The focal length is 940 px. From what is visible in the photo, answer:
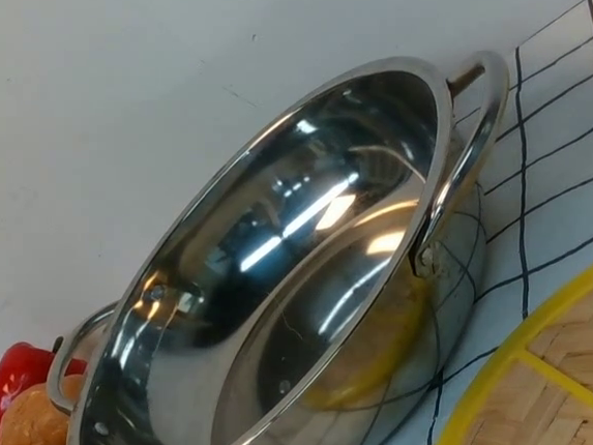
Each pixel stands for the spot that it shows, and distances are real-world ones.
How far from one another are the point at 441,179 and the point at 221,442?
21.5cm

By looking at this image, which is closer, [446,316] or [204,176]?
[446,316]

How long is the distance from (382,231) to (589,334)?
0.21 metres

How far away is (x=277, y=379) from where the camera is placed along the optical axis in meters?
0.54

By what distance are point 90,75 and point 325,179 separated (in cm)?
17.5

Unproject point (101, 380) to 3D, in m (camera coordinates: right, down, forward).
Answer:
(-0.120, 0.097, 0.568)

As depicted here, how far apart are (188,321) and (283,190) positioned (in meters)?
0.10

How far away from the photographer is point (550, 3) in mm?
567

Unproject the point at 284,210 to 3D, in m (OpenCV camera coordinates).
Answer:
(-0.008, -0.007, 0.588)

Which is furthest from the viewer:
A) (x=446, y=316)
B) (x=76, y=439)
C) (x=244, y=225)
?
(x=244, y=225)

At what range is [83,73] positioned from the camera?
0.62m

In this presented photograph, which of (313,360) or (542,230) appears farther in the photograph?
(313,360)

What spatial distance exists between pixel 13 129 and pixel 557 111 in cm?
36.3

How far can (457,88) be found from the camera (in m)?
0.44

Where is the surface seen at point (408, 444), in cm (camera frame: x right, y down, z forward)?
(5.0, 9.9, 41.3)

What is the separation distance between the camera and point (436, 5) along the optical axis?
57.3 centimetres

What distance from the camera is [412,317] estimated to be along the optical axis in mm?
395

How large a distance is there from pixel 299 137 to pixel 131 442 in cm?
20.5

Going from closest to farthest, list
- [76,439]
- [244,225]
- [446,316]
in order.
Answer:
[446,316], [76,439], [244,225]

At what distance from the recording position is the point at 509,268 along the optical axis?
44.2cm

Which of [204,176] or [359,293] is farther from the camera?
[204,176]

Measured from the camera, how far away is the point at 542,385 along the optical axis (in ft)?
1.13

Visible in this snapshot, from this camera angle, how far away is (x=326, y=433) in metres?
0.39
